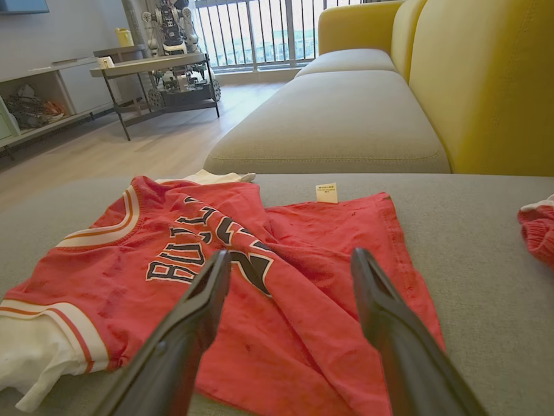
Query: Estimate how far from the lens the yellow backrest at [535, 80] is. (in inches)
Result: Estimated at 18.2 inches.
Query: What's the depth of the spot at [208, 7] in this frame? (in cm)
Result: 375.2 centimetres, roughly.
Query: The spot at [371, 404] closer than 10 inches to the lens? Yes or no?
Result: yes
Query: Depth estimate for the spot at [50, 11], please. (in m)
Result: It's about 2.510 metres away.
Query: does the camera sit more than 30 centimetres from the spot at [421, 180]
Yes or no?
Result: yes
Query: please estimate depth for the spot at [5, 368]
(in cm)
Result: It's roughly 20.5 centimetres from the lens.
